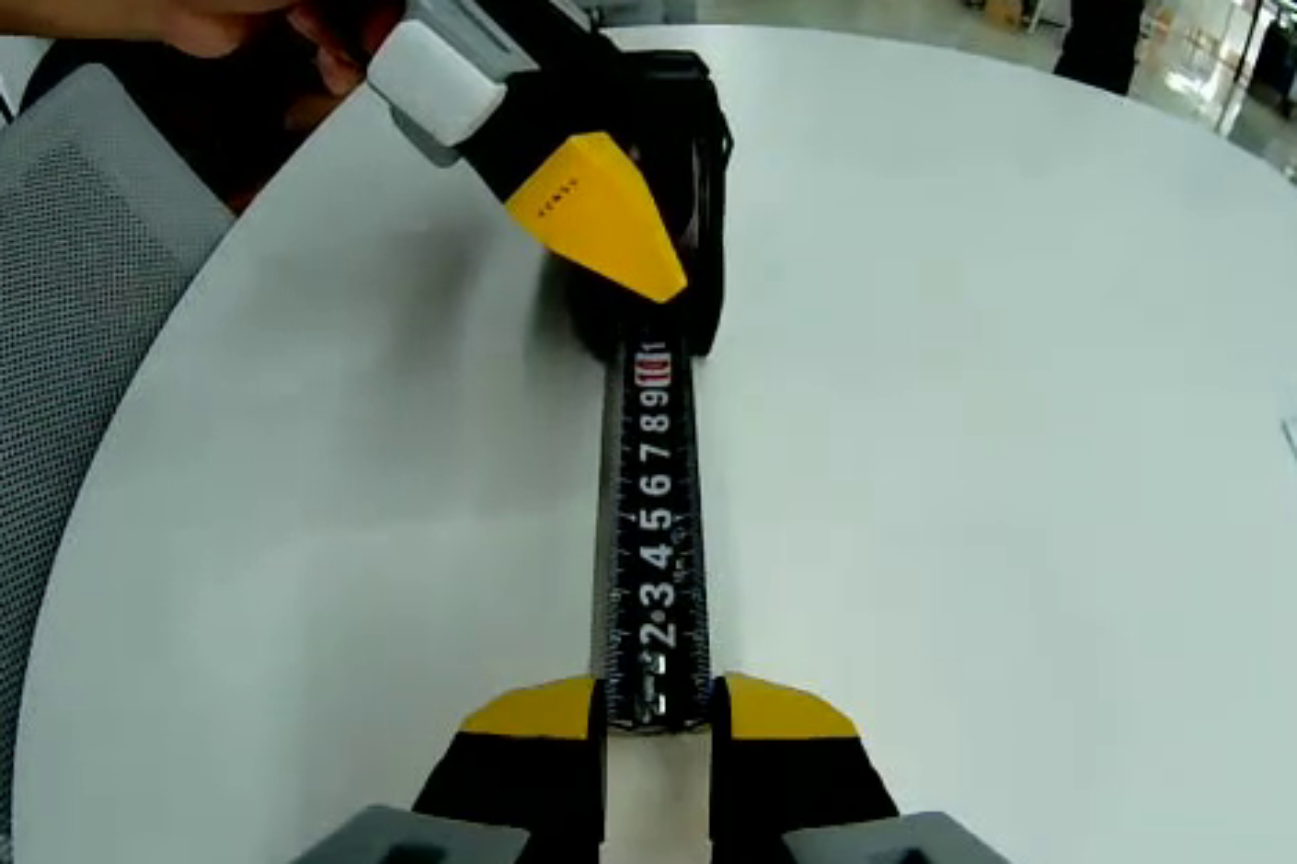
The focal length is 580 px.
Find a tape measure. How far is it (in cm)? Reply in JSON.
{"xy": [649, 492], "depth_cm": 13.6}
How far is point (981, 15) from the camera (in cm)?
311.4
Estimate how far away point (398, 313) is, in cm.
22.2
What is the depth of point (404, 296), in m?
0.228
